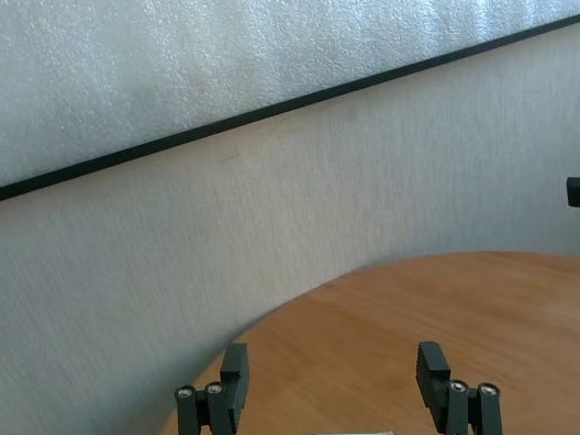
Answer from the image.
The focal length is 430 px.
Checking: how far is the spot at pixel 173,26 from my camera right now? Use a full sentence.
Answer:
The spot at pixel 173,26 has a depth from the camera of 0.399 metres.
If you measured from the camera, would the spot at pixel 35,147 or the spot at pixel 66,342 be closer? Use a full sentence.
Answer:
Of the spot at pixel 66,342 and the spot at pixel 35,147, the one nearer the lens is the spot at pixel 35,147.
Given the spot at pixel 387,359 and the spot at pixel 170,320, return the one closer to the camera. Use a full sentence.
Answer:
Of the two, the spot at pixel 387,359 and the spot at pixel 170,320, the one nearest the camera is the spot at pixel 387,359.
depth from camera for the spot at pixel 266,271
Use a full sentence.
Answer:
Seen from the camera, the spot at pixel 266,271 lies at a depth of 0.542 metres.
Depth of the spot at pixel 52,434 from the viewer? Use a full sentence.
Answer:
The spot at pixel 52,434 has a depth from the camera of 0.479 metres.
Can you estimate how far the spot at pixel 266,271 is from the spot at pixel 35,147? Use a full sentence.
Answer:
Measured in 3D, the distance from the spot at pixel 35,147 to the spot at pixel 266,271 is 0.281 metres.
